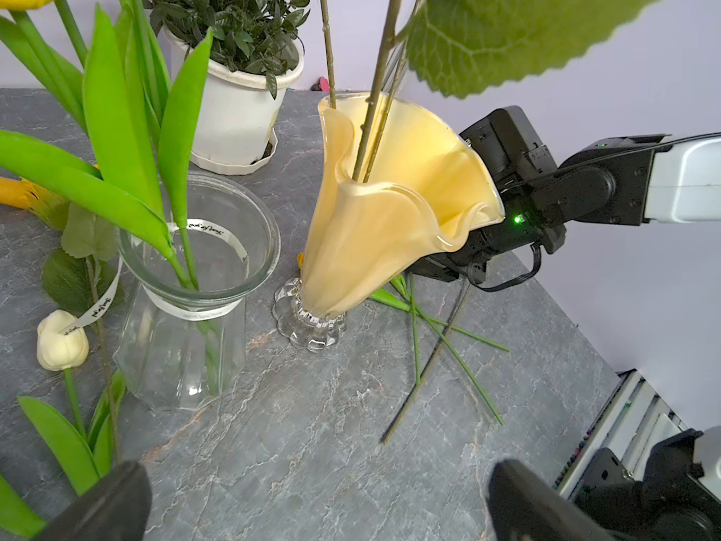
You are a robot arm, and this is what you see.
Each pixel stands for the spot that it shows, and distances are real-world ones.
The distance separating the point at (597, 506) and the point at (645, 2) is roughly 489 mm.
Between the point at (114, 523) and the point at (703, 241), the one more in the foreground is the point at (114, 523).
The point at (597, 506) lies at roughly 422 mm from the camera.
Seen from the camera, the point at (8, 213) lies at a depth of 314 mm.
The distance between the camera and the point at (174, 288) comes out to 181 mm.
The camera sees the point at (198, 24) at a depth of 344 mm.
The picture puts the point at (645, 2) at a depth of 79 mm.
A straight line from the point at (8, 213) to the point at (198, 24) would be 262 mm long.
